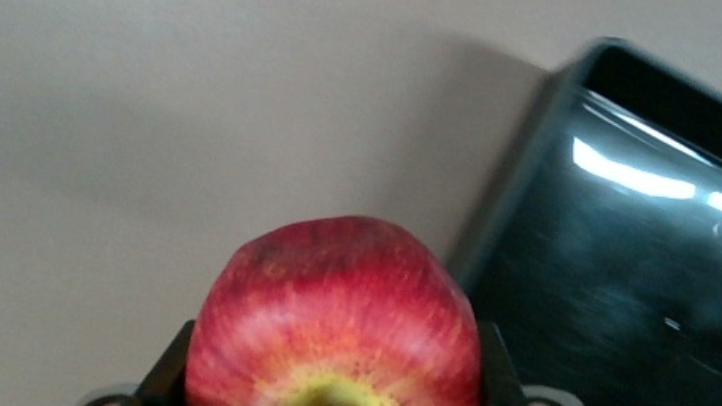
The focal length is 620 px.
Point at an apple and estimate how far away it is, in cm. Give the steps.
Position in the image: (335, 356)
Edges: (188, 363), (480, 363)
Apparent size = 480 - 188 = 292 px
Actual size ≈ 6.0 cm
Depth = focal length · actual size / apparent size = 620 · 6.0 / 292 = 12.7 cm
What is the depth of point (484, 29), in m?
0.397
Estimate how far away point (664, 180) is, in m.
0.401
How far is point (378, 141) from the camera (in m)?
0.409
